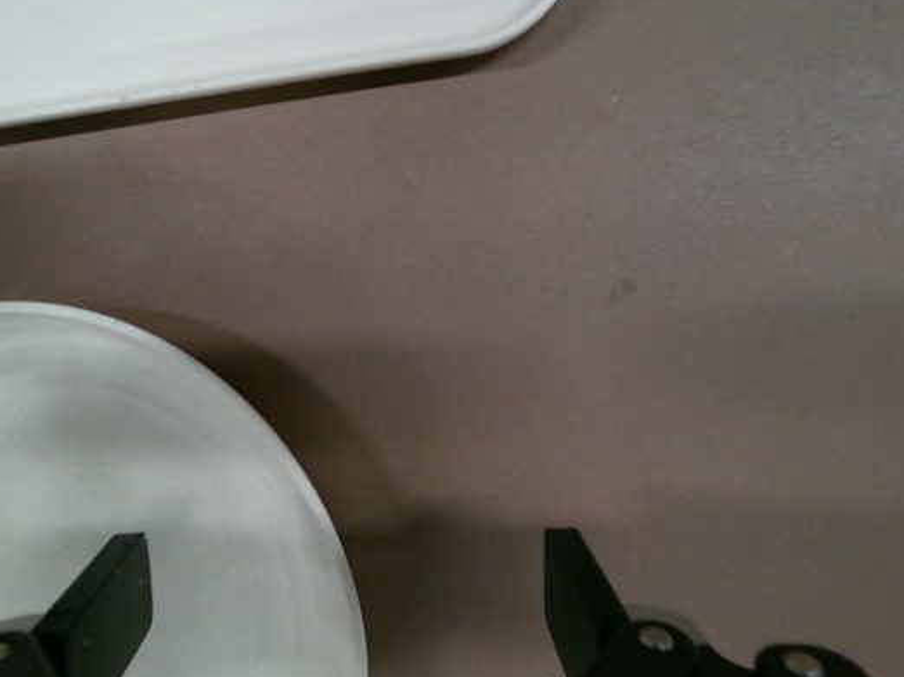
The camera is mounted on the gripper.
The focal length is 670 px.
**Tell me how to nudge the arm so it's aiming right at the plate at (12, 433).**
left by 10.7 cm, then up by 1.2 cm

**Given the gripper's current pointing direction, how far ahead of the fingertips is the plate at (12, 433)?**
about 4.7 cm

